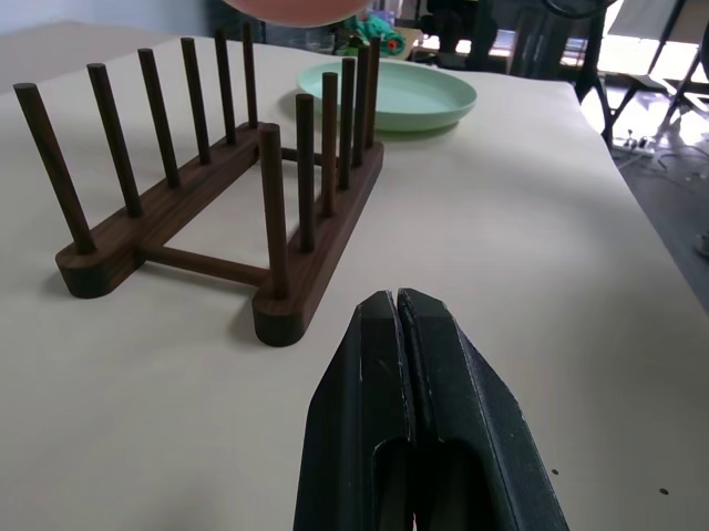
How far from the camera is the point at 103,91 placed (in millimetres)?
219

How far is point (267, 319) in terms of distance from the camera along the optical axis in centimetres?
19.5

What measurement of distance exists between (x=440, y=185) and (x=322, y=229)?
0.438ft

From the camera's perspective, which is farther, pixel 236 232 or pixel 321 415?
pixel 236 232

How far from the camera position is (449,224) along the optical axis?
0.30 meters

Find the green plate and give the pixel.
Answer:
(390, 94)

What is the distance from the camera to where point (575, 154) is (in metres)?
0.42

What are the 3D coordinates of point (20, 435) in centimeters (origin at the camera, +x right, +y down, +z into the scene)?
(-12.1, 6.0, 15.6)

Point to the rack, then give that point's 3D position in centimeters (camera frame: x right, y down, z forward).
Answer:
(211,199), at (-9.9, -4.8, 30.1)

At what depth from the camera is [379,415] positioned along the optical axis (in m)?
0.06

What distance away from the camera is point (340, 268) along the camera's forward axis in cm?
25.3

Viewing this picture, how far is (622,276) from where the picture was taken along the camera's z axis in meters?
0.27

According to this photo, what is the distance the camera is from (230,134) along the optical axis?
347 mm

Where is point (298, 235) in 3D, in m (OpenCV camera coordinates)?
(-0.031, -0.019, 0.244)

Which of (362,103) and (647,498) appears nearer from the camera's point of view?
(647,498)

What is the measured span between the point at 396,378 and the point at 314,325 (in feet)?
0.49

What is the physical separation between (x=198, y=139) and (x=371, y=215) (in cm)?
13.6

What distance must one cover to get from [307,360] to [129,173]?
0.495ft

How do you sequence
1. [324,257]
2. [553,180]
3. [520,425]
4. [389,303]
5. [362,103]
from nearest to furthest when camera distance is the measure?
[520,425]
[389,303]
[324,257]
[362,103]
[553,180]
